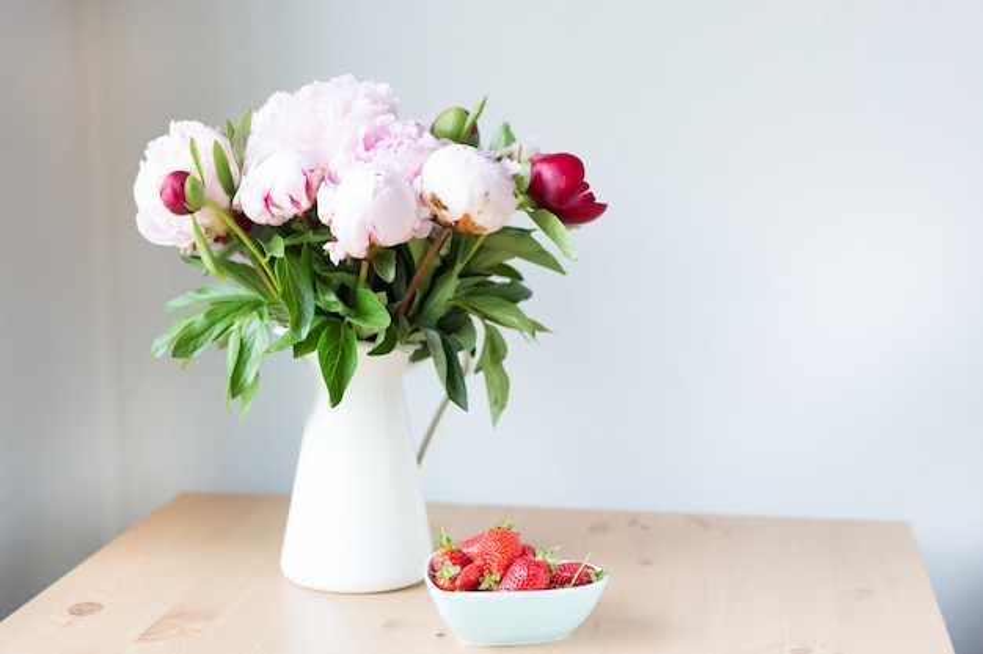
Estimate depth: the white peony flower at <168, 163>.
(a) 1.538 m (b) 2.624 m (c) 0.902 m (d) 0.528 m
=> a
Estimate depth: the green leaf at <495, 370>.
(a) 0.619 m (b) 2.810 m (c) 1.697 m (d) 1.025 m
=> c
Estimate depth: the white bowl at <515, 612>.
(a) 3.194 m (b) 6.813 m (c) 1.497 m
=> c
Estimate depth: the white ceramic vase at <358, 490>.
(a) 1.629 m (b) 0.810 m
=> a
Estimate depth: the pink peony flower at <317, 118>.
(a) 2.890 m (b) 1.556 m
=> b
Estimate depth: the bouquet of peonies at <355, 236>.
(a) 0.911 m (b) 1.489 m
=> b
